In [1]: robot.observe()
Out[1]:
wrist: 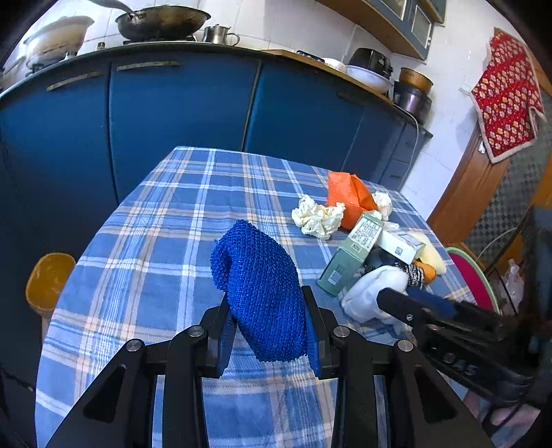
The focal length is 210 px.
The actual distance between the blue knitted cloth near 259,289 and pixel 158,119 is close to 51.8 cm.
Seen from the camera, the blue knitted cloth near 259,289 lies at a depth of 9.1 cm.
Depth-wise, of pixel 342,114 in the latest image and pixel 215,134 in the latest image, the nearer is pixel 215,134 in the latest image.
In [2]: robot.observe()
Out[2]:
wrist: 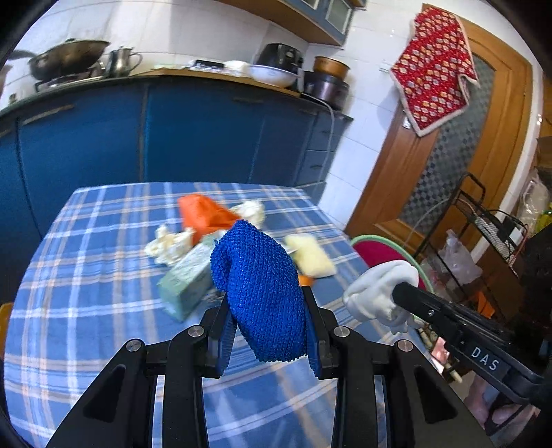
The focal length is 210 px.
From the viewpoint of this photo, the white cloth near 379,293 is 14.5 cm away.
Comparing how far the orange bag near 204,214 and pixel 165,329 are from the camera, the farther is the orange bag near 204,214.
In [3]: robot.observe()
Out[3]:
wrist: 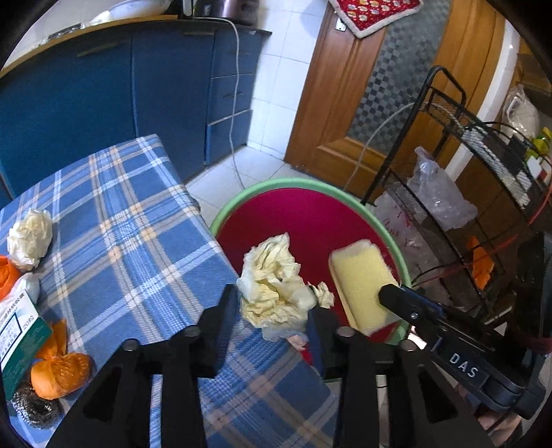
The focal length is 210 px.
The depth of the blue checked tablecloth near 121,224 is 16.8 cm.
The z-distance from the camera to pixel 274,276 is 11.3 cm.
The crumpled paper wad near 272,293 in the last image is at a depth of 10.7 cm.
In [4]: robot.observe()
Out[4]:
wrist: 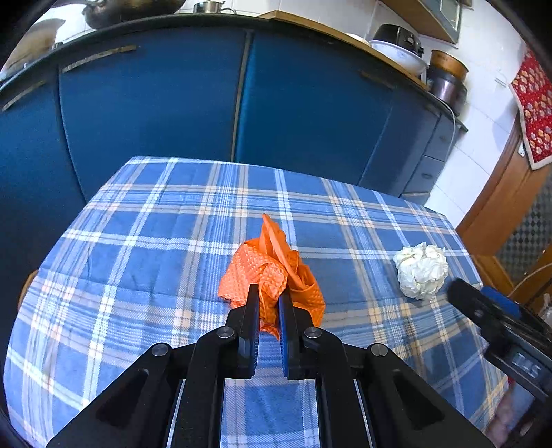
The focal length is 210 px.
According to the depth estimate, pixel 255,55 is 29.7 cm from the camera.
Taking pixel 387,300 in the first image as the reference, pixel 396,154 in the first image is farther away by 83.4 cm.
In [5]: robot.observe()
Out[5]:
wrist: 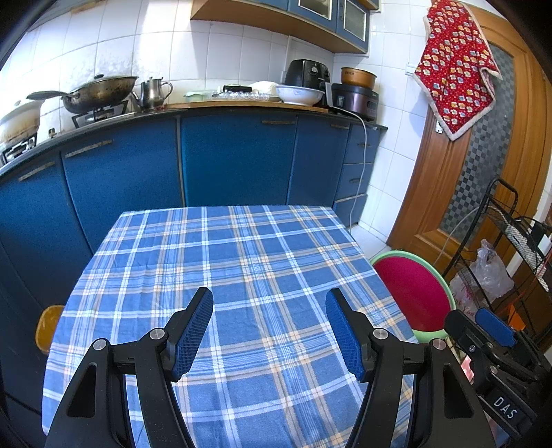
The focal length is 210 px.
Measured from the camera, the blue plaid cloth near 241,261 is 36.7 cm away.
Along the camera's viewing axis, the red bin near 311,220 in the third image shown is 32.2 cm out.
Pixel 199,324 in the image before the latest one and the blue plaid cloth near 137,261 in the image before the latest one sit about 7.9 cm from each other.
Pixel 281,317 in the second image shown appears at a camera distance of 9.0 cm.
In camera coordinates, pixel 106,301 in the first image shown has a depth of 13.8 cm.
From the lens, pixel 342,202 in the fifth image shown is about 127.9 cm away.
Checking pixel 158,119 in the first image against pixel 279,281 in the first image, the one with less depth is pixel 279,281 in the first image.
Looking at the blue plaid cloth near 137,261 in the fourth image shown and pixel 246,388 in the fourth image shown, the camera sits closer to pixel 246,388 in the fourth image shown.
